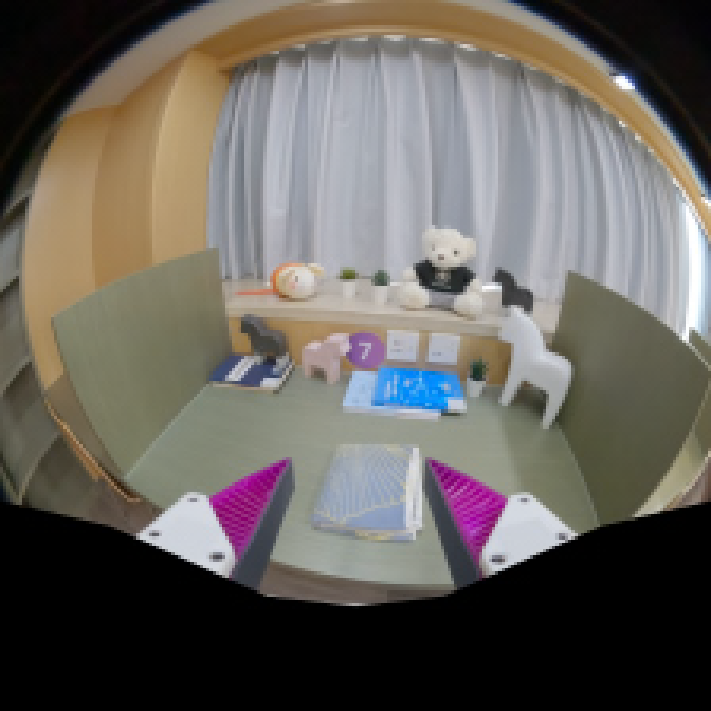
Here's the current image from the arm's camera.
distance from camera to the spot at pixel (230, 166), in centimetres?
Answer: 97.0 cm.
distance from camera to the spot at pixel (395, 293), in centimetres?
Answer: 93.6 cm.
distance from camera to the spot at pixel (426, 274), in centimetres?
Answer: 77.5 cm.
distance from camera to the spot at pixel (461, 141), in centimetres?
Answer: 83.9 cm.
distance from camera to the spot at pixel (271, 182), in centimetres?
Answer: 93.5 cm.
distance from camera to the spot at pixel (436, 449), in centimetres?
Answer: 57.2 cm.
